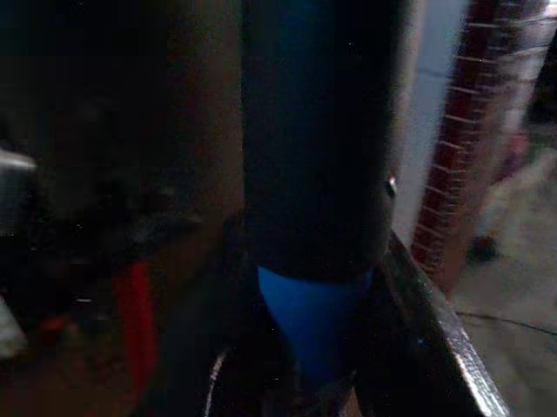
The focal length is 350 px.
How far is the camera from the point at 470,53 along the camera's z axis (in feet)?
1.707

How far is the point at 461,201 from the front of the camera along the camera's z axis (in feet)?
2.139

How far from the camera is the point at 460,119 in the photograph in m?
0.573

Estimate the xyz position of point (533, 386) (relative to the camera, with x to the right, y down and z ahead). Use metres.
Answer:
(0.614, 0.441, 0.850)

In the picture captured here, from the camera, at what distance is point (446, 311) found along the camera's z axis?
62 mm

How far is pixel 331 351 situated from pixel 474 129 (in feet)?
2.035

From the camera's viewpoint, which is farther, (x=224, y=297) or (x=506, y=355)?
(x=506, y=355)

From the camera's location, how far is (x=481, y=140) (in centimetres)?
58.8

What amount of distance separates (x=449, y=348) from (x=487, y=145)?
2.111 ft

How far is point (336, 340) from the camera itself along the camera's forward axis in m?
0.063

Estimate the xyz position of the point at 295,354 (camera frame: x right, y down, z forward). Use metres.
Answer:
(0.003, 0.028, 0.064)

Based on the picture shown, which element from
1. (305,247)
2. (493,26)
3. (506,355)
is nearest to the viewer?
(305,247)

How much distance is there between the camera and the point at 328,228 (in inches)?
2.20

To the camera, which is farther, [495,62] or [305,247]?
[495,62]

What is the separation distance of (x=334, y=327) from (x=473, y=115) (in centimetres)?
61.1

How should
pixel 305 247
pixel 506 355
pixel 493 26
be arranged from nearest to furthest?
1. pixel 305 247
2. pixel 493 26
3. pixel 506 355

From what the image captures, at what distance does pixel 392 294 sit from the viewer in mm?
62

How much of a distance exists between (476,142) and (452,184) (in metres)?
0.082

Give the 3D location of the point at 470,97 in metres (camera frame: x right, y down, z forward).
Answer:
(0.300, -0.165, 0.549)

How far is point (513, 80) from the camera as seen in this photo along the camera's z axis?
54.9 centimetres

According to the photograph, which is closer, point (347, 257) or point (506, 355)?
point (347, 257)

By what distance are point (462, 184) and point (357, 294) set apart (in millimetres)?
657
